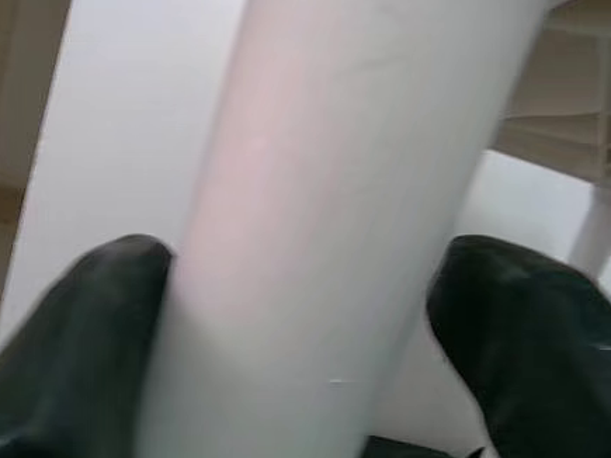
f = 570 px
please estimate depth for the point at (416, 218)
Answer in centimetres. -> 7.0 cm
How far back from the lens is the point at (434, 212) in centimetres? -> 7.2 cm
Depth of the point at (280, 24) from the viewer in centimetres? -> 6.5 cm
